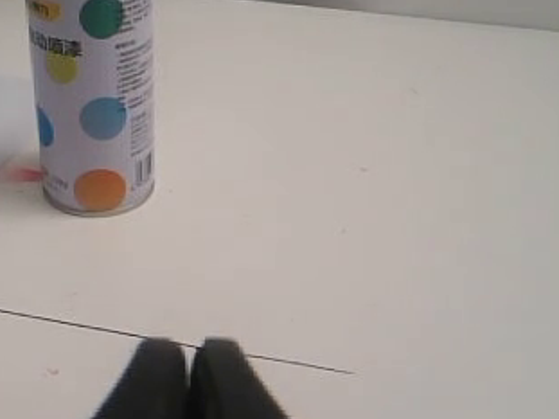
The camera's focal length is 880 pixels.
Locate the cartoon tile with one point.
I don't see the cartoon tile anywhere in the frame.
I'd like to know which is nearer the camera: the point at (461, 380) or the point at (448, 54).
The point at (461, 380).
Find how much deeper the point at (0, 151) is than the can at (88, 76) in this image. Answer in millimeters.
92 millimetres.
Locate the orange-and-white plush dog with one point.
I don't see an orange-and-white plush dog.
